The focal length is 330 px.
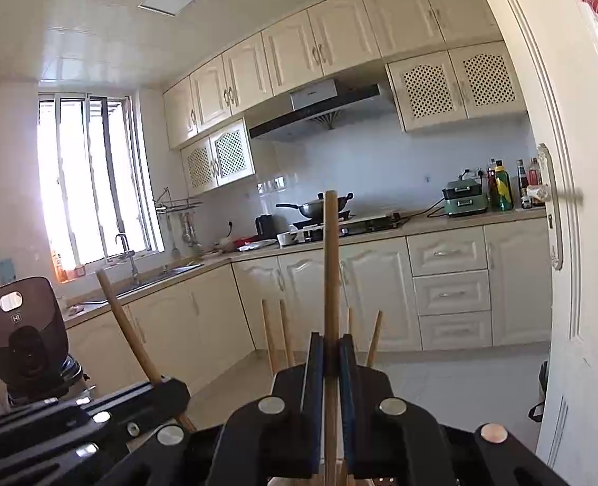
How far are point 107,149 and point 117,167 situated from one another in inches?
6.69

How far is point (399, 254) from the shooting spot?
62.75 inches

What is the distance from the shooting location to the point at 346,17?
160.8 cm

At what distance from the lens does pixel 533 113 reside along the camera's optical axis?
18.50 inches

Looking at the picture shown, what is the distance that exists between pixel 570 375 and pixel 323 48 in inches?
77.52

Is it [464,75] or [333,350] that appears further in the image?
[464,75]

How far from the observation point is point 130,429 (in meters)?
0.09

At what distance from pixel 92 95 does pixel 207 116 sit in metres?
0.99

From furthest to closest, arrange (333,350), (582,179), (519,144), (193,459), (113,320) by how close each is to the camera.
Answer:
1. (519,144)
2. (113,320)
3. (582,179)
4. (333,350)
5. (193,459)

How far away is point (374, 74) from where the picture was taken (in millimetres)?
1760

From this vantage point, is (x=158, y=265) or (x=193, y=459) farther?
(x=158, y=265)

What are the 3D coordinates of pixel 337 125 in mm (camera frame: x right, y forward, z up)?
(245, 2055, 781)

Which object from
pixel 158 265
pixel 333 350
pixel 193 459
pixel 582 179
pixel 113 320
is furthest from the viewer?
pixel 158 265

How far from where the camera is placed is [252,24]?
183.6cm

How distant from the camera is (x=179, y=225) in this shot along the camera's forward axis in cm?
251.7

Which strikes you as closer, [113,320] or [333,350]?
[333,350]

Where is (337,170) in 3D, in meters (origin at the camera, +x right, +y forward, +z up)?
(0.260, 2.190, 0.496)

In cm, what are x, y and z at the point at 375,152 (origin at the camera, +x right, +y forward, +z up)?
(49.1, 203.4, 59.3)

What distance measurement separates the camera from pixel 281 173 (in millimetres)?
2420

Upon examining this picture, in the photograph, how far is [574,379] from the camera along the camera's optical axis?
0.40 meters

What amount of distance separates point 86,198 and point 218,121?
43.22 inches

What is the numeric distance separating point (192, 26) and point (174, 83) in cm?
79.3

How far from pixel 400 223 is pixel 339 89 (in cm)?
89.3
